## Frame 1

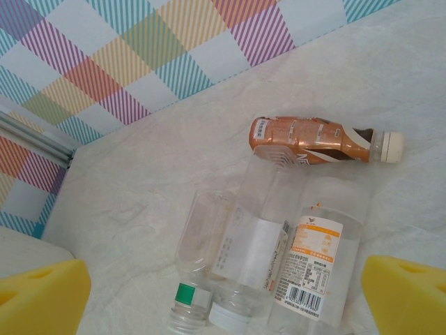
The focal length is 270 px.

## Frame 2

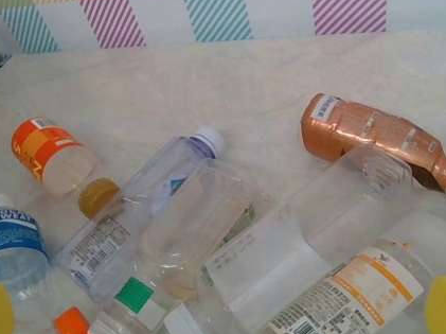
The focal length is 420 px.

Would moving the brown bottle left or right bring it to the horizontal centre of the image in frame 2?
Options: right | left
left
